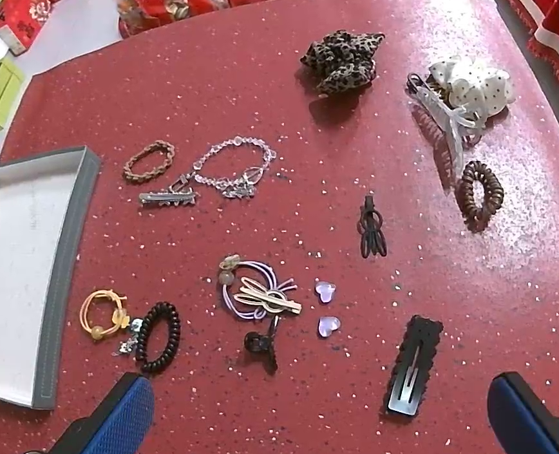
Input: For the log: distance between the flat black hair clip @ x=414, y=364 and the spot at pixel x=264, y=304? [centimetres] Roughly is fine. Digits only.
Output: 13
Input: How far from the camera would you say the flat black hair clip @ x=414, y=364 is? [centimetres] Roughly is fine. Digits only.
Output: 28
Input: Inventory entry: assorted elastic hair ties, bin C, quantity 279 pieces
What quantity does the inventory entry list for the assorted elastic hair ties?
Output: The entry lists 279 pieces.
Input: What depth would a depth sensor at the camera report for the spot at pixel x=245, y=69? [centimetres] Roughly is fine. Digits only.
Output: 46
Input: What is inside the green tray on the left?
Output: The tray is white and grey, not green, and its visible part looks empty.
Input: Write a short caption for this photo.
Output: Hair ties, clips and small trinkets lie scattered on a speckled red tabletop.
Input: Tell me the distance between the camera and the leopard-print scrunchie @ x=343, y=60. [centimetres] Roughly is fine. Digits only.
Output: 39
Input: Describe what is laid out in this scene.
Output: An assortment of hair accessories and small trinkets is spread over a speckled red surface, including hair ties, clips, a scrunchie and a beaded bracelet. A pale tray with a grey rim sits at the left edge. Parts of a blue and black gripper show at the bottom corners.
